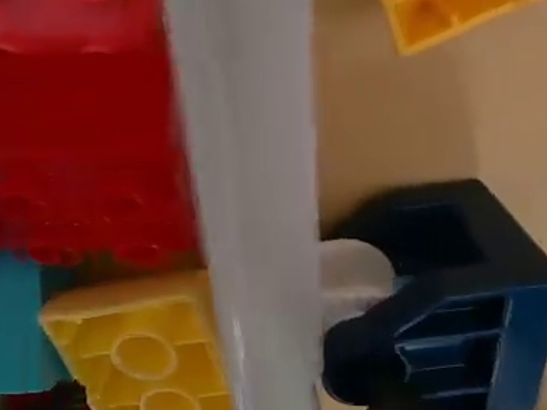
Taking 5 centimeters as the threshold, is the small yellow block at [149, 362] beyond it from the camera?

yep

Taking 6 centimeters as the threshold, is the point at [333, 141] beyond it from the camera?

yep

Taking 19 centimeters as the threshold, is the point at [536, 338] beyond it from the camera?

nope

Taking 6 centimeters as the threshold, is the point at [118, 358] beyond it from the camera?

yep

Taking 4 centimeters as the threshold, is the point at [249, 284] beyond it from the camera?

yep

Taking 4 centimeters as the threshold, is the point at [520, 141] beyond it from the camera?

yep

